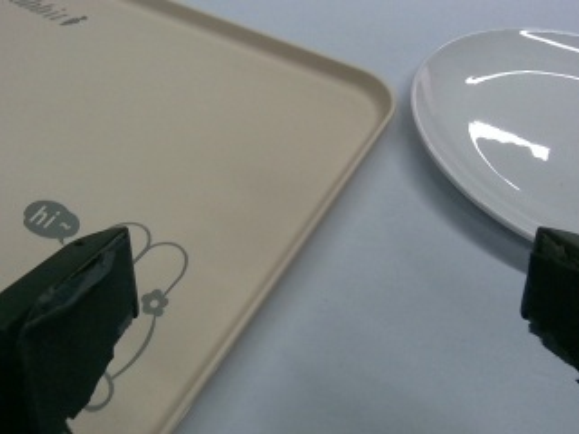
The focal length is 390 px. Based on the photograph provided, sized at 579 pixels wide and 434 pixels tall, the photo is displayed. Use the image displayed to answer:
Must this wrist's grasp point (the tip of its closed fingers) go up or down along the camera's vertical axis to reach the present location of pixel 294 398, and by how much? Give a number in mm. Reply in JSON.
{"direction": "down", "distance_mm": 63}

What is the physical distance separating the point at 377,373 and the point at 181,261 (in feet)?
0.318

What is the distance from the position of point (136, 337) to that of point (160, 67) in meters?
0.185

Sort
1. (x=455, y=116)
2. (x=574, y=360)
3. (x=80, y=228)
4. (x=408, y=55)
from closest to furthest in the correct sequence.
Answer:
(x=574, y=360) → (x=80, y=228) → (x=455, y=116) → (x=408, y=55)

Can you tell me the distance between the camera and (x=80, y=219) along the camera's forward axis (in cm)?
19.4

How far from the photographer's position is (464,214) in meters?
0.203

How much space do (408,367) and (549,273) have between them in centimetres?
9.3

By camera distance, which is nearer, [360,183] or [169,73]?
[360,183]

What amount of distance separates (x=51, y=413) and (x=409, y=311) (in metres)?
0.142

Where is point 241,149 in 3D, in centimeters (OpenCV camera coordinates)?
(-2.7, -3.8, 22.2)

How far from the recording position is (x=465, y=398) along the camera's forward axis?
15.0cm

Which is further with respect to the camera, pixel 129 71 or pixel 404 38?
pixel 404 38

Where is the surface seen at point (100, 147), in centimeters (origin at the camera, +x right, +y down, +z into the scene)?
(-10.7, -3.9, 22.2)

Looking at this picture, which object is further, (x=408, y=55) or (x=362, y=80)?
(x=408, y=55)

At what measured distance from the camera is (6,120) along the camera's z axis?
0.234 metres

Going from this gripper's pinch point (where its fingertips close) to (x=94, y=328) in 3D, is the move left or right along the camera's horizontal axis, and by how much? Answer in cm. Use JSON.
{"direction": "left", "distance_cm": 4.6}

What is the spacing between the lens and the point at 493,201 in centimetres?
19.8

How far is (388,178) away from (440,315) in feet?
0.261

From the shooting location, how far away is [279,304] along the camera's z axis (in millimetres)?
171

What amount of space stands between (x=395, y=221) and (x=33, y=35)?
0.289m

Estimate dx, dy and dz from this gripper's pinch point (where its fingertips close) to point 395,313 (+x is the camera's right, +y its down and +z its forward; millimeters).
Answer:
(36, 36, 58)

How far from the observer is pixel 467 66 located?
10.50 inches

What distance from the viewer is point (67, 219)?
0.194m

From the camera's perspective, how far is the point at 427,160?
225 mm

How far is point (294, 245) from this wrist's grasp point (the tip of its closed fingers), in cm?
7.4

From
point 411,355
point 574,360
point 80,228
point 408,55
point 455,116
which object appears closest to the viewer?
point 574,360

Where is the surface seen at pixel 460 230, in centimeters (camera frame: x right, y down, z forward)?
(8.6, 0.7, 19.7)
